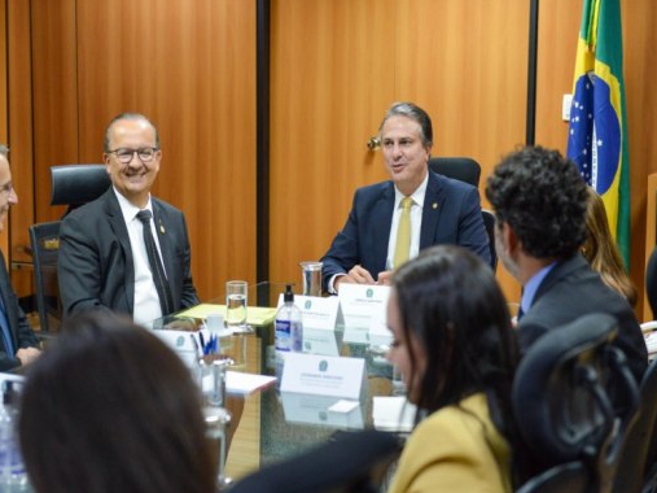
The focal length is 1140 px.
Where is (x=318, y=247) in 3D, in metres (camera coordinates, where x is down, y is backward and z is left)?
(0.00, -6.67, 0.06)

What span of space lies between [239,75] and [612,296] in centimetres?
449

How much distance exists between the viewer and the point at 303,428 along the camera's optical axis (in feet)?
8.46

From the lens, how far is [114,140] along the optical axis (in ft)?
13.2

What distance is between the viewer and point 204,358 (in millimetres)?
3115

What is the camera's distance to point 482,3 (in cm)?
615

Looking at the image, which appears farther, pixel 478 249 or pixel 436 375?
pixel 478 249

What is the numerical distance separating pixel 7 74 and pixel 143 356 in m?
6.08

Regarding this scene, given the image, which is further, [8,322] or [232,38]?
[232,38]

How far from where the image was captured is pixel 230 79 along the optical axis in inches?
262

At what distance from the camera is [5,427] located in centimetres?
226

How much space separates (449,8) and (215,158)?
5.39 ft

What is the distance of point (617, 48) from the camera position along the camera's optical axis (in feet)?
18.5

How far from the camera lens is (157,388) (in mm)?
1096

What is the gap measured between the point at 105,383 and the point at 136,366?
0.12 feet

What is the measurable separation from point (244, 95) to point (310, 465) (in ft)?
19.1

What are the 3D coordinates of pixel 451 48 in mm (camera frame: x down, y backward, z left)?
(-1084, -6227, -675)

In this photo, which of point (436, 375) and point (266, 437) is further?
point (266, 437)

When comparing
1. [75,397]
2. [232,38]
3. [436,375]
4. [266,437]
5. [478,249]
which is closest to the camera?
[75,397]

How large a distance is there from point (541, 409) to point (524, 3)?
191 inches

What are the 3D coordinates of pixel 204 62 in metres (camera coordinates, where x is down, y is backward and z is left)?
(-1.09, -6.72, 0.74)

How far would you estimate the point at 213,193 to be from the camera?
6.82 meters

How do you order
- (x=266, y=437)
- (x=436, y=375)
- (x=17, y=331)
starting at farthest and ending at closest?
(x=17, y=331), (x=266, y=437), (x=436, y=375)
